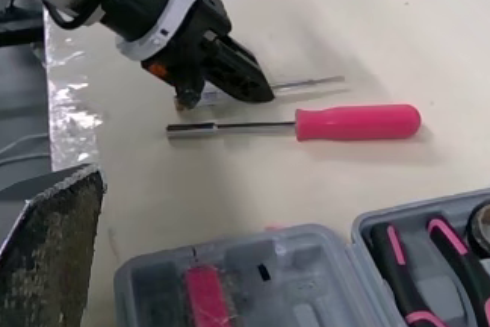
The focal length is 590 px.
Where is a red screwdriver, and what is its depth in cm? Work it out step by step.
Pixel: (381, 120)
Edges: (167, 131), (420, 120)
Size in pixels = √((420 - 167)² + (131 - 120)²) = 253 px
True size ≈ 16.9 cm
Depth = focal length · true size / size in pixels = 590 · 16.9 / 253 = 39.4 cm
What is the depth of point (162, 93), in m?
0.44
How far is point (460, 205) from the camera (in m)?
0.34
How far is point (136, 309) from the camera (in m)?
0.28
